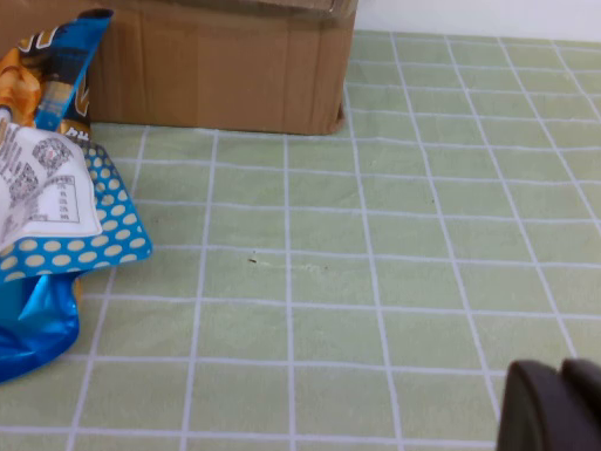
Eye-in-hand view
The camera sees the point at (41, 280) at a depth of 32.7cm.
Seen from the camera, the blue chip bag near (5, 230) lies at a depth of 31.9cm.
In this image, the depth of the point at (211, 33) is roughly 45.5cm.
